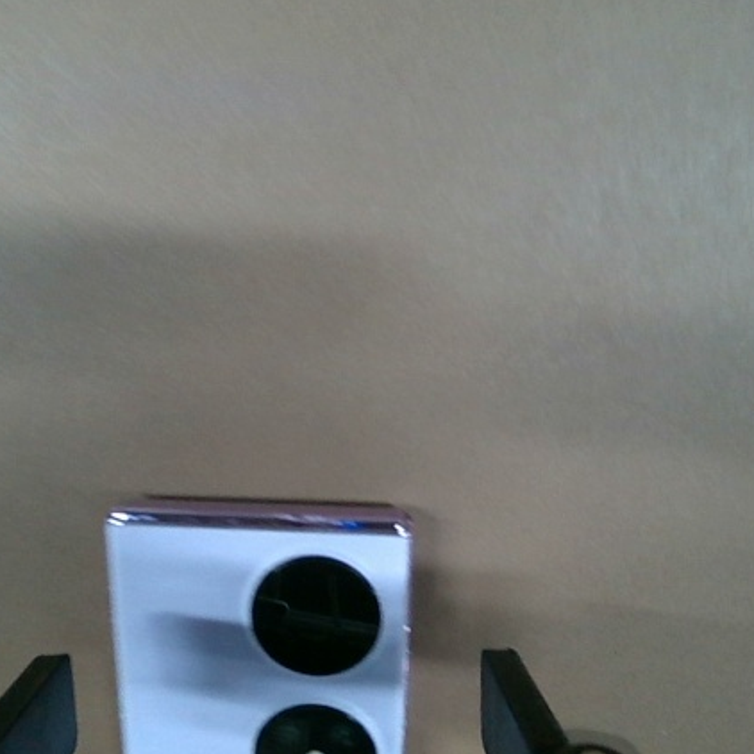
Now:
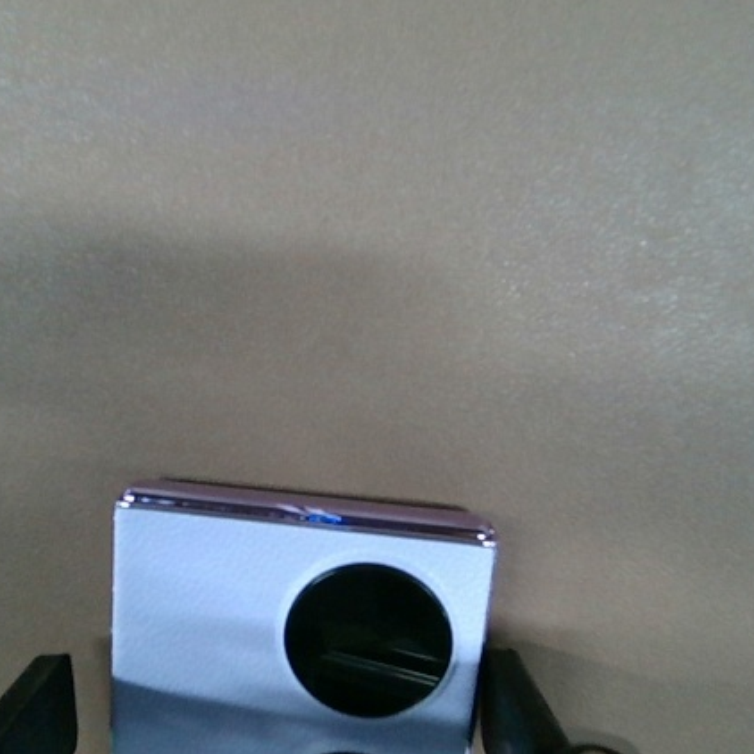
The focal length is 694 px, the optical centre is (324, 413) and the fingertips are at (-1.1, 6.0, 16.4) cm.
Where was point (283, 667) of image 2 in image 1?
[250, 640]
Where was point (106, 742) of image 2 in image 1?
[115, 711]
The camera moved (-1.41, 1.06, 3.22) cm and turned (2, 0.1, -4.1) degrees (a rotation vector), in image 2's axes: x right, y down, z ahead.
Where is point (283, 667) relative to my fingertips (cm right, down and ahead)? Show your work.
Match in image 1: (250, 640)
Lens distortion: small
With the camera's turn undone = (250, 640) rotated by (-2, -0.1, 4.1) degrees = (231, 661)
Shift in x = 231 − 283 = -52 px
Pixels from centre = 231 − 324 = -93 px
Depth = (focal length × move right − pixels from centre × move ahead) / shift = (694 × (-1.41) − (-93) × 3.22) / (-52) = (-978.54 − (-299.46)) / (-52) = -679.08 / (-52) = 13.1 cm
Right of the camera = (x − centre x) × depth / focal length = (283 − 324) × 13.1 / 694 = -0.8 cm
Down from the camera = (y − centre y) × depth / focal length = (667 − 413) × 13.1 / 694 = 4.8 cm
From the fingertips = (right, down, depth) − fingertips = (-0.8, 4.8, 13.1) − (-1.1, 6.0, 16.4) = (0.3, -1.2, -3.3) cm
Between the fingers? maybe
